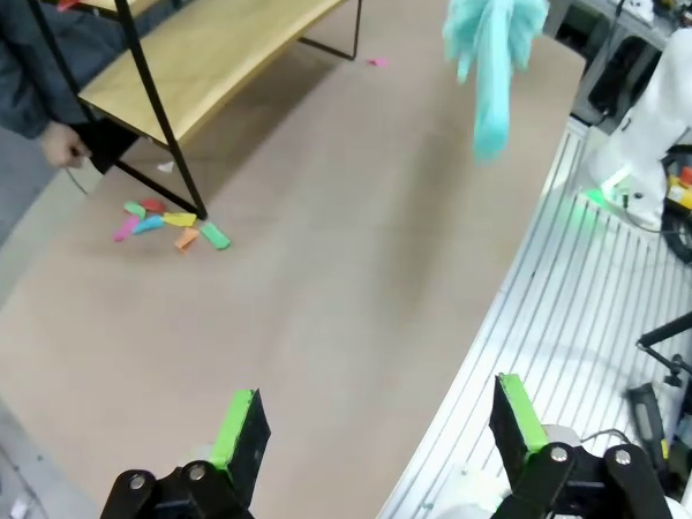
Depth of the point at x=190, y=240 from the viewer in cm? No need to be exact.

about 54 centimetres

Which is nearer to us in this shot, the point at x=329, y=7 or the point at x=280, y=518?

the point at x=280, y=518

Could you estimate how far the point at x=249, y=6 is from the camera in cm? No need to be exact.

about 53 centimetres

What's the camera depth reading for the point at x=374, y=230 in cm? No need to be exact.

about 57 centimetres

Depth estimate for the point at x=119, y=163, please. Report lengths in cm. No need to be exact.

about 59 centimetres

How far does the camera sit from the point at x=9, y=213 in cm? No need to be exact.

about 145 centimetres

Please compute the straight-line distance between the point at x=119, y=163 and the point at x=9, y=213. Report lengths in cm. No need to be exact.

about 144 centimetres

